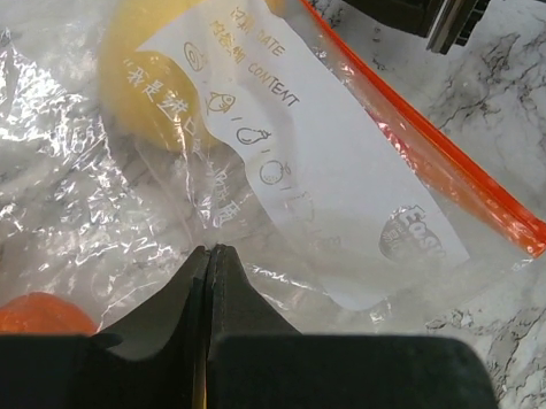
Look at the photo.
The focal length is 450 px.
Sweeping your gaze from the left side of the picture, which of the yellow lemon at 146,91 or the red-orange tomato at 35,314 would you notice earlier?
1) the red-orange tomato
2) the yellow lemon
1) the red-orange tomato
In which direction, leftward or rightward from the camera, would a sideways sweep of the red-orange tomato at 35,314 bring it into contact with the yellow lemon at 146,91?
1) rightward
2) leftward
1) rightward
